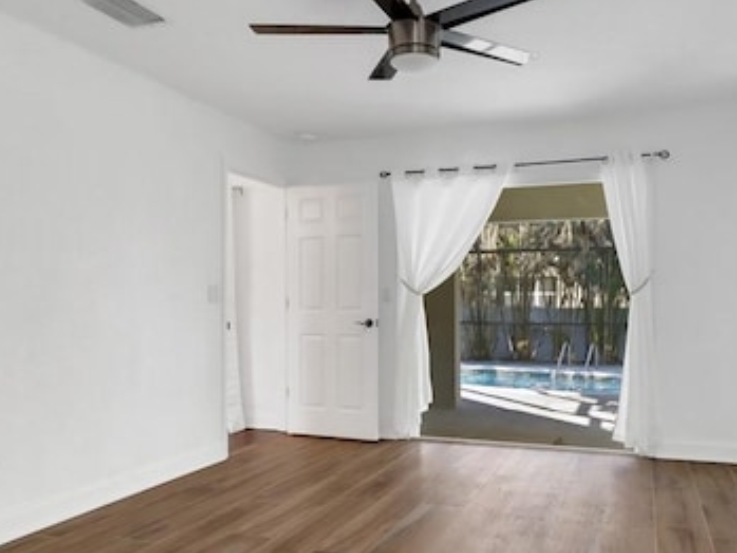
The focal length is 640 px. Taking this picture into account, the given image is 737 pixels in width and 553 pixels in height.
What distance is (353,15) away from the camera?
10.7 feet

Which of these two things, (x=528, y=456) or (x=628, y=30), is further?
(x=528, y=456)

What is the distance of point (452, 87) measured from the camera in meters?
4.22

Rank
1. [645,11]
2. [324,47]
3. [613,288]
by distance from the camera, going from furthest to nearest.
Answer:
[613,288], [324,47], [645,11]

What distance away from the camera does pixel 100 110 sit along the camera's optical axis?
12.8ft

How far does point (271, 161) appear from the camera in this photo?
18.1ft

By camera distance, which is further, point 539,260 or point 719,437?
point 539,260

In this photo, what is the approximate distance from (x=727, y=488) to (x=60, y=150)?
424 cm

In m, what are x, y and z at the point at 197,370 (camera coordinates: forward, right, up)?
(4.57, -1.16, -0.66)

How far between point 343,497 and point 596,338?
5.67 m

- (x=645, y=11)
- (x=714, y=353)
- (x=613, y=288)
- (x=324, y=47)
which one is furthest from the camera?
(x=613, y=288)

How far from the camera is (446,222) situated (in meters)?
5.17

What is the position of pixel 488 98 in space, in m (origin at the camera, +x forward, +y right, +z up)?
(4.39, 0.83, 1.20)

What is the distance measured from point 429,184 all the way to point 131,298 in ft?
7.87

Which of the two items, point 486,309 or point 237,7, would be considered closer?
point 237,7

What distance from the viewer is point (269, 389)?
19.2ft

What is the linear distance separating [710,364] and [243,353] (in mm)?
3986

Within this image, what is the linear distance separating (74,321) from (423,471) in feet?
7.46

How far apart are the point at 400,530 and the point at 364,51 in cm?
255

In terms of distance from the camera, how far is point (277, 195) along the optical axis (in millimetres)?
5835

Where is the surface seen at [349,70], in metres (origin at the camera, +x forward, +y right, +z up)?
(3.96, -0.09, 1.20)

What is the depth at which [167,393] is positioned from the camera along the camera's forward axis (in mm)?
4311

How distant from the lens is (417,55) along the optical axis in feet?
8.93
